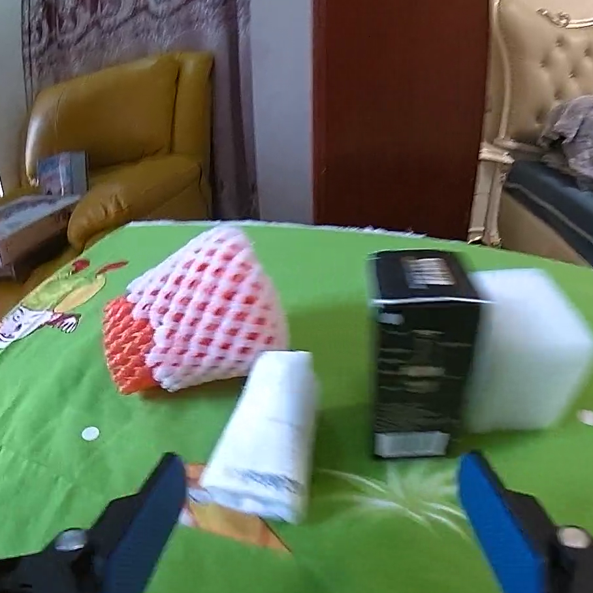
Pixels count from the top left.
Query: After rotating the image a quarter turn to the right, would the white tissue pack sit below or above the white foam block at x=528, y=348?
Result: above
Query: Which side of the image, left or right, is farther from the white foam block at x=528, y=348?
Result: left
